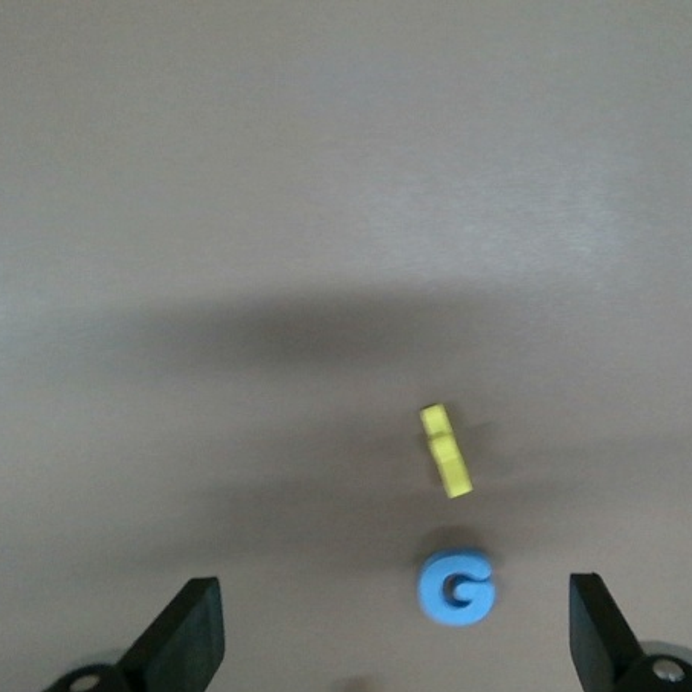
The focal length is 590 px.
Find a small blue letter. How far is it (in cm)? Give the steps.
Location: (457, 594)
Opposite edges: (455, 549), (455, 625)
Size in pixels = 625 - 549 = 76 px
Physical size ≈ 3.1 cm
Depth = focal length * physical size / size in pixels = 590 * 3.1 / 76 = 24.1 cm
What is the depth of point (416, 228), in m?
0.231
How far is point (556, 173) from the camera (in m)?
0.228
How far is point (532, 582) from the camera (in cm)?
25.7
